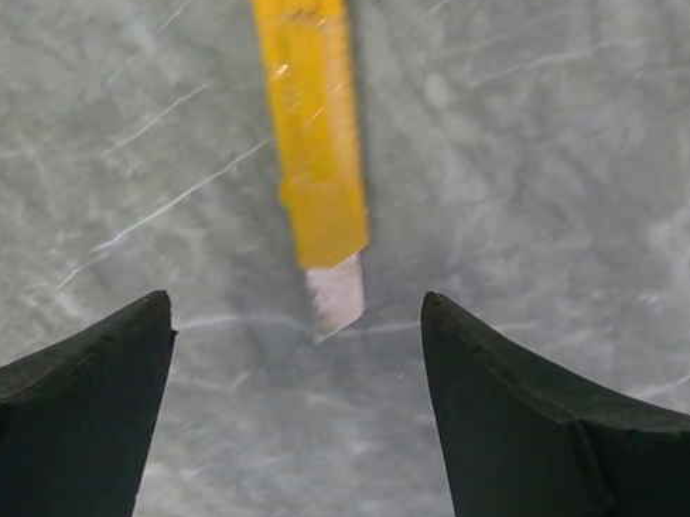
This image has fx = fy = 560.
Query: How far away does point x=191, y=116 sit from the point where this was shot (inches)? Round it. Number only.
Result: 6
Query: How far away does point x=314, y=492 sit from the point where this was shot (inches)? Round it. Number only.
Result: 9
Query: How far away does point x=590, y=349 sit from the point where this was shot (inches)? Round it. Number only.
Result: 8
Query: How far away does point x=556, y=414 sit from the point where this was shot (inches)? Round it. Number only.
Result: 3
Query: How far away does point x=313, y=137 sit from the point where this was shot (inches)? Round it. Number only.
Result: 6
